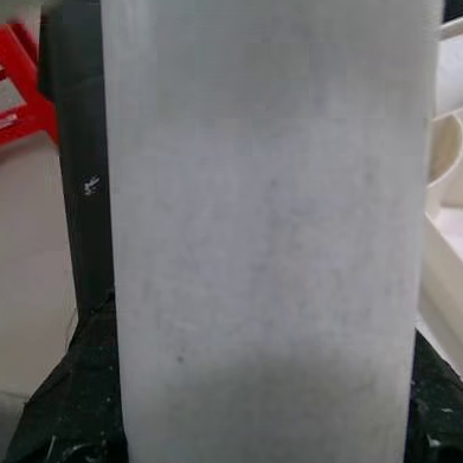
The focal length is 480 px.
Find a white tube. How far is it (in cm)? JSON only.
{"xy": [270, 91], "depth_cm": 5.0}
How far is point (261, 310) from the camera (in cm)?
5.2
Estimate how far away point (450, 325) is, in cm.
20.1
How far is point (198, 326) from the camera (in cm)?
5.3
